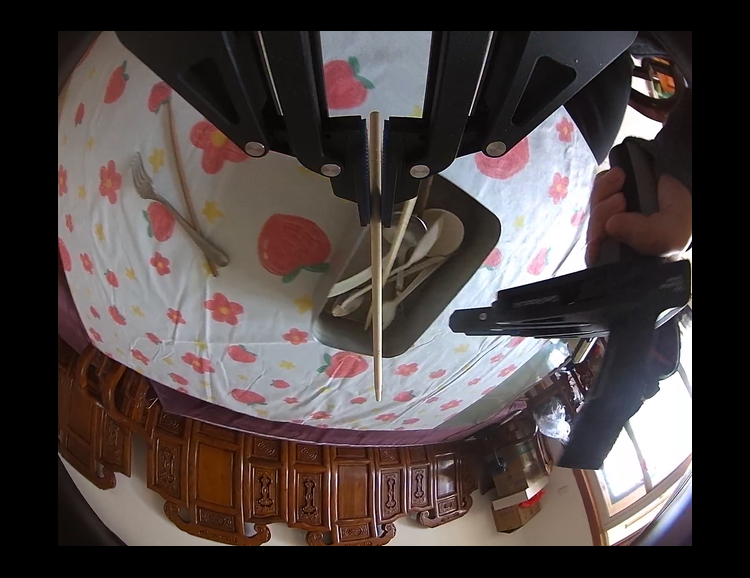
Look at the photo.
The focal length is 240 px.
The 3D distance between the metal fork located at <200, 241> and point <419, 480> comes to 1657 mm.
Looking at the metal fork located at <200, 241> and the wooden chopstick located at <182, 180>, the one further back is the metal fork.
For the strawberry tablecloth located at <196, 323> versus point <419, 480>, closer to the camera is the strawberry tablecloth located at <196, 323>.
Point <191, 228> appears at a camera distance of 204 mm.
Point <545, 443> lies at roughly 1256 mm from the camera.
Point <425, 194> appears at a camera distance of 209 mm.
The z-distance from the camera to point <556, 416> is 1204 mm.
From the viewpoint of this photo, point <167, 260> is 219 mm away.
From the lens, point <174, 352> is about 315 mm away.
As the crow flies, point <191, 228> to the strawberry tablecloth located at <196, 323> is 159 mm.
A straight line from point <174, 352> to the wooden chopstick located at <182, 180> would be 322 mm long.
